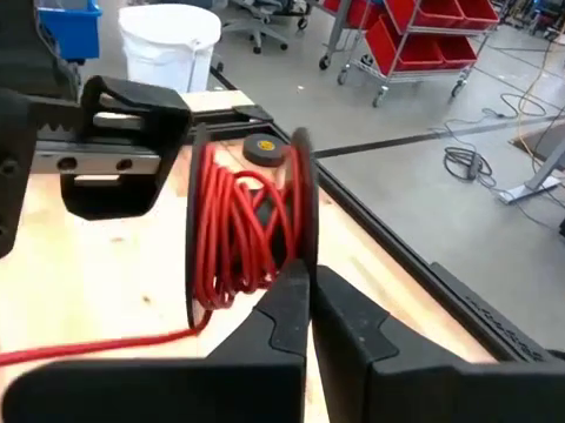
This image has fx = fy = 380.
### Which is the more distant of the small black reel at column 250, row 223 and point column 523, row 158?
Point column 523, row 158.

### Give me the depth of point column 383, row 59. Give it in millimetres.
2930 mm.

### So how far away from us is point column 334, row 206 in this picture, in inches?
23.3 in.

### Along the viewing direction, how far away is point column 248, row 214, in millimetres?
126 mm.

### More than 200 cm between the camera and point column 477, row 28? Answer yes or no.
Yes.

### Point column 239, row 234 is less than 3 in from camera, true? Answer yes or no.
No.

